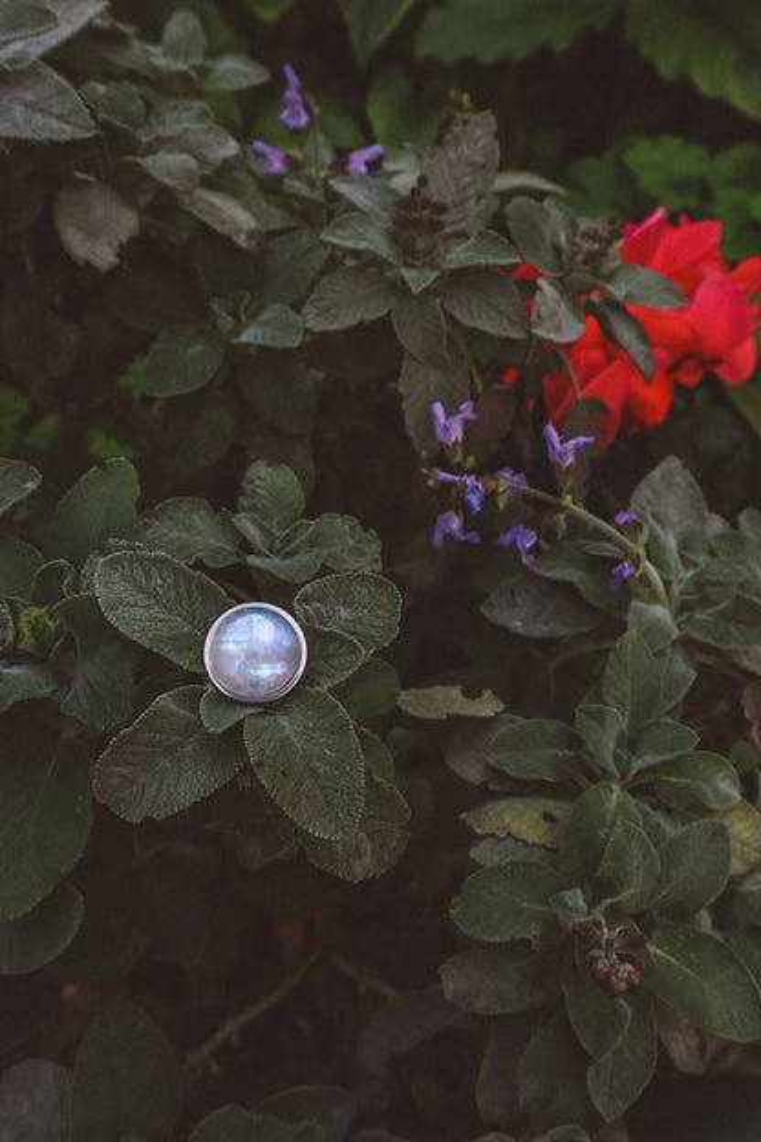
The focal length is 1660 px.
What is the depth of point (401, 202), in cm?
36.6
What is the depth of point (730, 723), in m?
0.399
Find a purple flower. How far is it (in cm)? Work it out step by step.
Pixel: (293, 103)
Edges: (289, 64), (295, 130)
Apparent size = sqrt((295 - 289)^2 + (130 - 64)^2) = 66 px
Actual size ≈ 1.6 cm
Distance = focal length * actual size / apparent size = 1660 * 1.6 / 66 = 40.2 cm
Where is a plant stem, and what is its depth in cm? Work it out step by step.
Pixel: (606, 533)
Edges: (507, 480), (670, 604)
Apparent size = sqrt((670 - 507)^2 + (604 - 480)^2) = 205 px
Actual size ≈ 4.4 cm
Distance = focal length * actual size / apparent size = 1660 * 4.4 / 205 = 35.6 cm
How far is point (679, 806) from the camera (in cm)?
34.2
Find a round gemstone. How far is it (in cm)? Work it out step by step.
Pixel: (255, 652)
Edges: (207, 665), (304, 639)
Apparent size = sqrt((304 - 207)^2 + (665 - 639)^2) = 100 px
Actual size ≈ 1.8 cm
Distance = focal length * actual size / apparent size = 1660 * 1.8 / 100 = 29.9 cm
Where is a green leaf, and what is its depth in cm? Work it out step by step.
Pixel: (310, 762)
Edges: (282, 700), (342, 835)
Apparent size = sqrt((342 - 282)^2 + (835 - 700)^2) = 148 px
Actual size ≈ 2.6 cm
Distance = focal length * actual size / apparent size = 1660 * 2.6 / 148 = 29.2 cm
